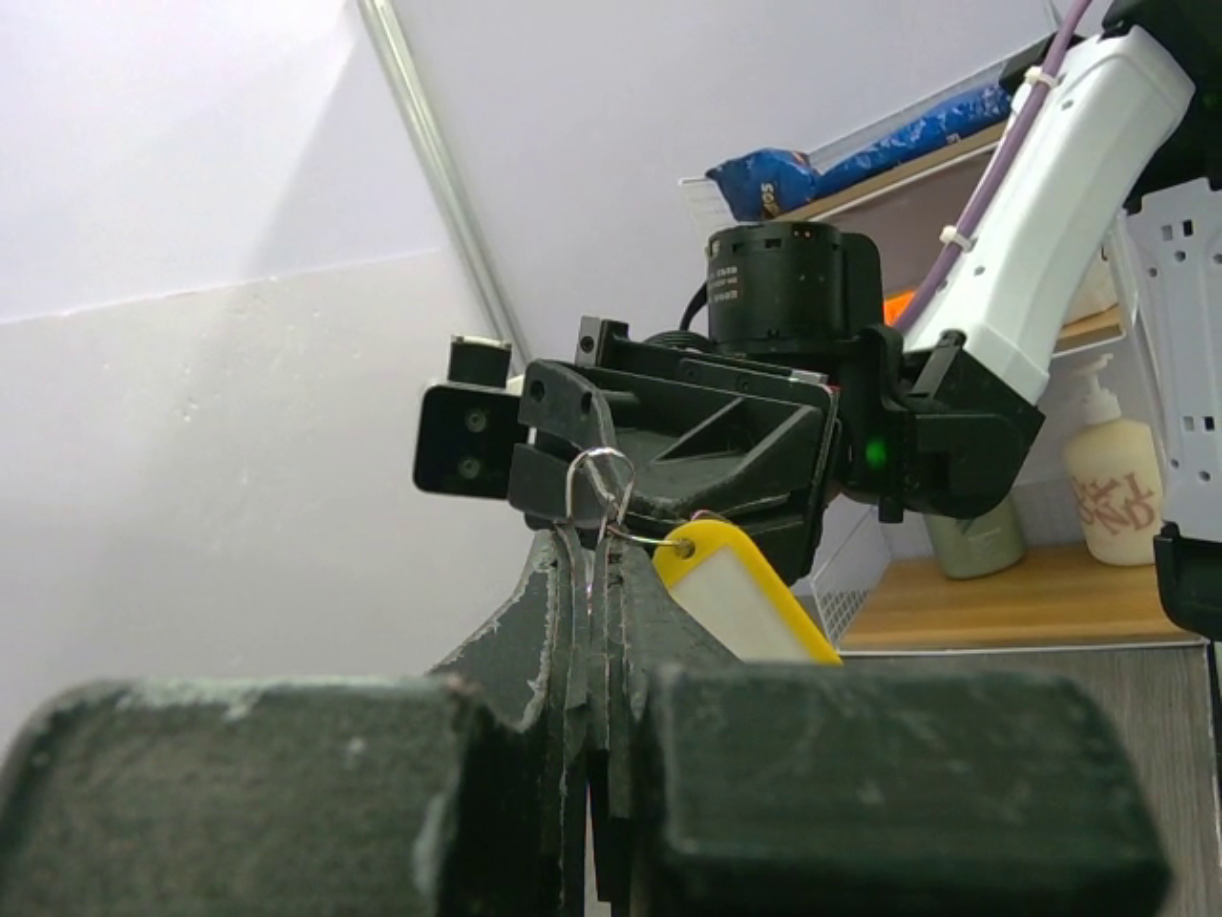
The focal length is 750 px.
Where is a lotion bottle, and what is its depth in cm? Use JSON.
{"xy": [1110, 457], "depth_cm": 66.0}
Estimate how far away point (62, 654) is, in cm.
63.1
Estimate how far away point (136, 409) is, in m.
0.71
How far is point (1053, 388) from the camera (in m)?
0.71
